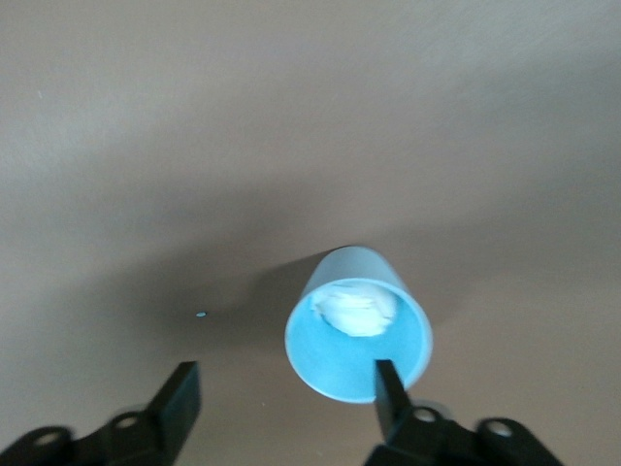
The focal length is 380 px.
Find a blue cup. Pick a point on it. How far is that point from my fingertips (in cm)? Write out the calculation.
Where the fingertips would meet: at (288, 371), depth ≈ 16.4 cm
Blue cup: at (335, 361), depth ≈ 22.8 cm
Ahead = object depth - fingertip depth = 22.8 - 16.4 = 6.4 cm
Right of the fingertips ≈ 2.4 cm
Down from the fingertips ≈ 1.7 cm
Straight-line distance = √(ahead² + right² + down²) = √(6.4² + 2.4² + 1.7²) = 7.0 cm
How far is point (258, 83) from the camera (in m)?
0.251
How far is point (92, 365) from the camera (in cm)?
33.4
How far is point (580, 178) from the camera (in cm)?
25.3
